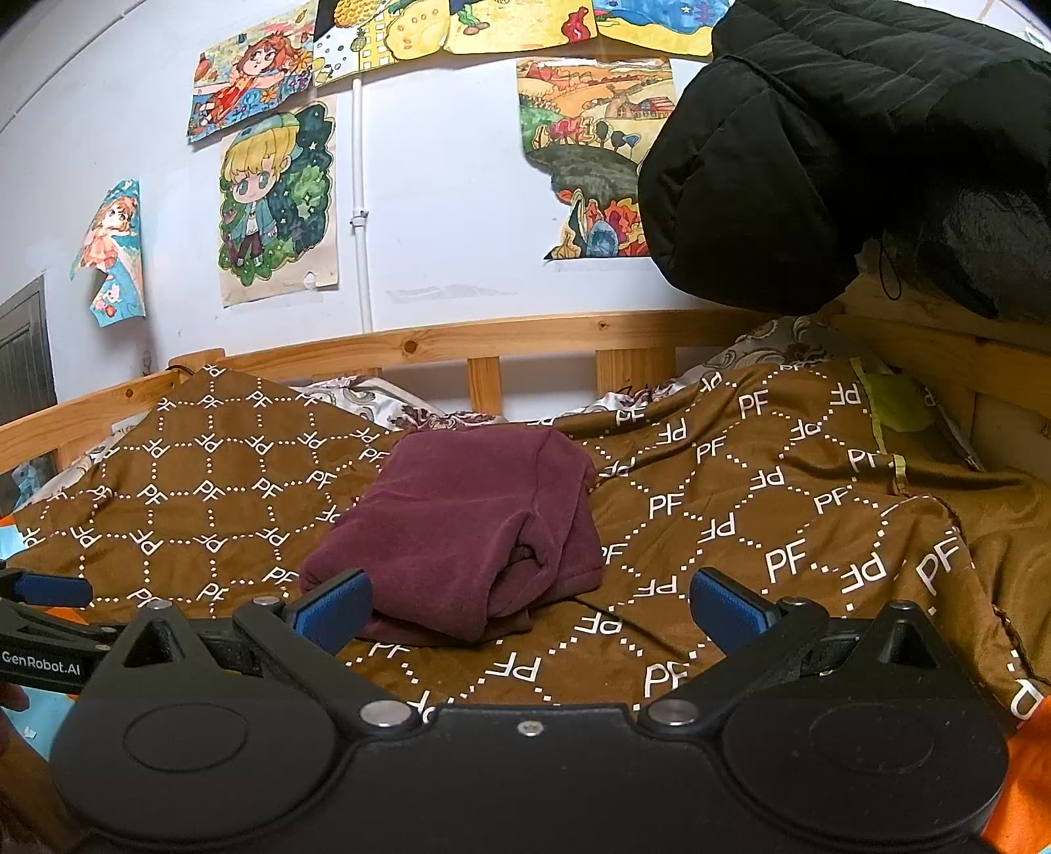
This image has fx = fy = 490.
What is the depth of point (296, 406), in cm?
61.6
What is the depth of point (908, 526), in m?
0.254
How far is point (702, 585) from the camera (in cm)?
12.3
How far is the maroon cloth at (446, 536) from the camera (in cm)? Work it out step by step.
Physical size ≈ 21.6 cm
Opposite edges: (317, 547), (594, 525)
Size in pixels = √((594 - 317)² + (547 - 525)²) = 278 px
Depth = focal length · physical size / size in pixels = 490 · 21.6 / 278 = 38.1 cm
